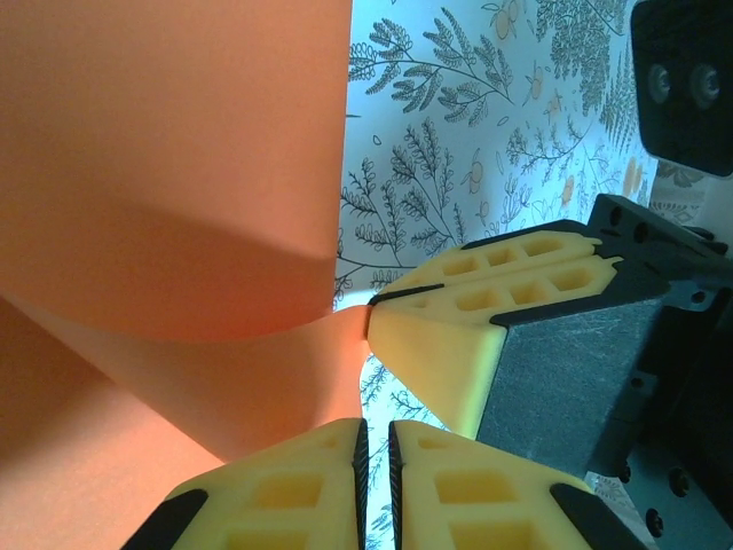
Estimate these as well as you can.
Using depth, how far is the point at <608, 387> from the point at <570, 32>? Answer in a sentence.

It comes to 8 in.

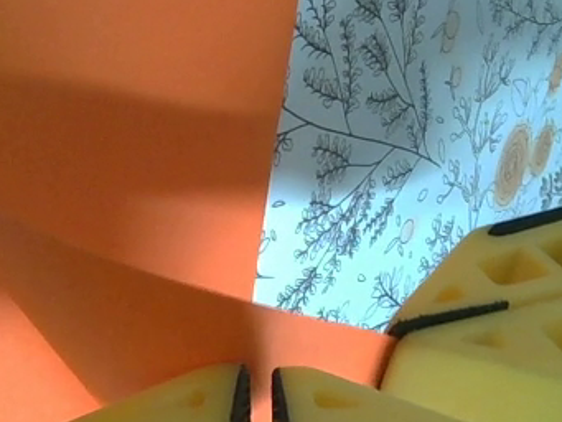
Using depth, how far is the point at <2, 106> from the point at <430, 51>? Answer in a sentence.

It comes to 6 in.

